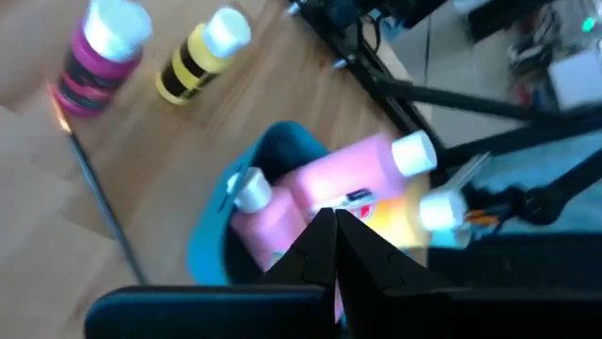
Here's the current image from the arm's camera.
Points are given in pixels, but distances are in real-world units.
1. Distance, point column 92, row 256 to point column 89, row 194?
4.2 cm
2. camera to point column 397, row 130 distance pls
57.1 cm
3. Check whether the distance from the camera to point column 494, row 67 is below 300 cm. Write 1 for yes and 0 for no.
0
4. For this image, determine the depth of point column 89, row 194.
20.6 cm
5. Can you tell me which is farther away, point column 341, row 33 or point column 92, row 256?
point column 341, row 33
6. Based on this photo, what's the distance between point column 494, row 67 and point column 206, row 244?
487.1 cm
